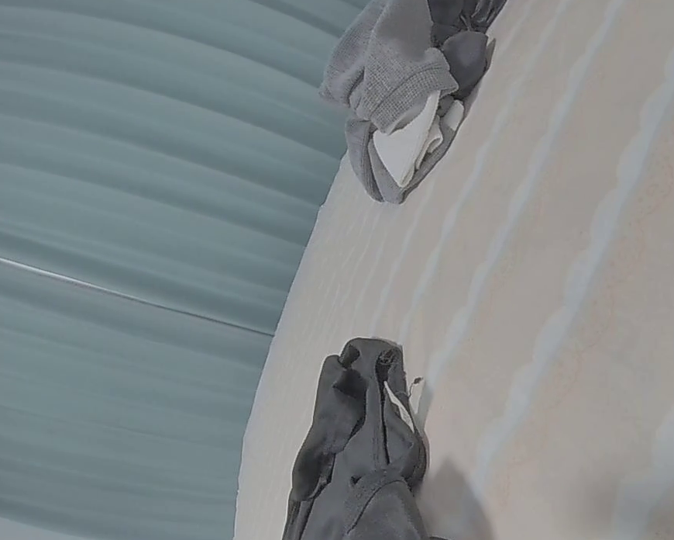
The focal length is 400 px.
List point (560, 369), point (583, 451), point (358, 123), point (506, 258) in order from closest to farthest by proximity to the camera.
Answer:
point (583, 451), point (560, 369), point (506, 258), point (358, 123)

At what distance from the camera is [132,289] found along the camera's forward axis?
5.726 ft

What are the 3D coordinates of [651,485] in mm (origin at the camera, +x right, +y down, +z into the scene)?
(90, 60, 81)

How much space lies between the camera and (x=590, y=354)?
128 millimetres

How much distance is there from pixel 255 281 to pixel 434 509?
5.410ft

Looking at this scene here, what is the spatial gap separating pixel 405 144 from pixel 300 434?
394mm

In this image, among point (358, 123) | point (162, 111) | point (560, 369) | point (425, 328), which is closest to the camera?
point (560, 369)

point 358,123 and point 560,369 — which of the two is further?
point 358,123

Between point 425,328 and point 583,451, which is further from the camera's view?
point 425,328

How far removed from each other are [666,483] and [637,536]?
1.9 centimetres

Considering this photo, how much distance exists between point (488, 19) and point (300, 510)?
0.598 m

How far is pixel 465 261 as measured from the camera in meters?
0.256

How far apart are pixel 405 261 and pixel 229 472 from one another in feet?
7.065

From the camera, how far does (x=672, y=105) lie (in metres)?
0.132

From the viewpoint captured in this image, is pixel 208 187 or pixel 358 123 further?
pixel 208 187

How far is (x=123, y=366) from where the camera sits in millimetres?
1854

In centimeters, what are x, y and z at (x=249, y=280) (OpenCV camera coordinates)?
(-36.6, 3.6, 178.3)

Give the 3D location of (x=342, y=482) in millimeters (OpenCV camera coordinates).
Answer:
(-4, 179, 321)

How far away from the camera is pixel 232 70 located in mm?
1550

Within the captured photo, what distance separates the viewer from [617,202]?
144 mm

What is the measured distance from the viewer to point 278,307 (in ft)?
5.998

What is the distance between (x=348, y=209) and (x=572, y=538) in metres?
0.715

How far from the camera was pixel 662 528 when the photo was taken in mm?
71
